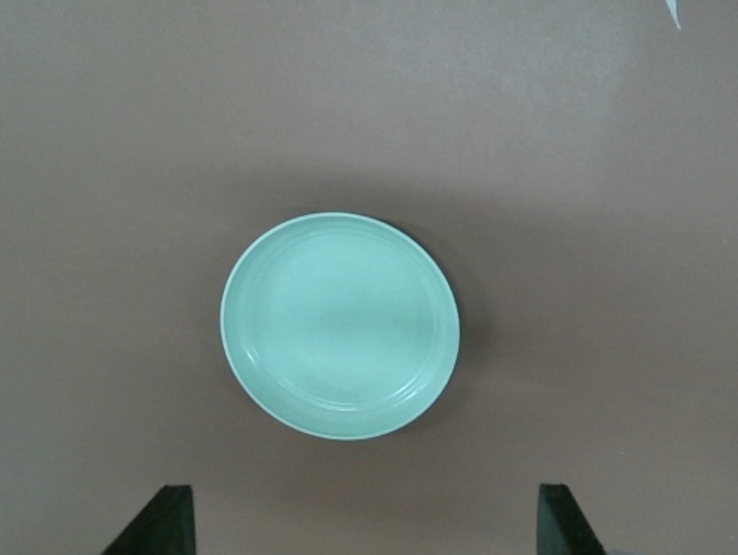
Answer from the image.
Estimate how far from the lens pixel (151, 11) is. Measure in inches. Pixel (151, 11) has a depth from the camera of 17.9 in.
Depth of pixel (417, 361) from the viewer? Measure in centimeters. Pixel (417, 361) is at a depth of 48.9 cm.
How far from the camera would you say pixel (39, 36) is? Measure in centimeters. In this image, the depth of pixel (39, 36) is roughly 47.1 cm.
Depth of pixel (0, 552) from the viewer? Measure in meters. From the viewpoint of this photo, pixel (0, 552) is 0.616 m away.
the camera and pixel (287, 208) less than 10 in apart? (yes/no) No.
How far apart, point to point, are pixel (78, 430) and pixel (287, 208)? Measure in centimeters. The straight-line distance between pixel (78, 430) and pixel (287, 208) is 30.1 cm.
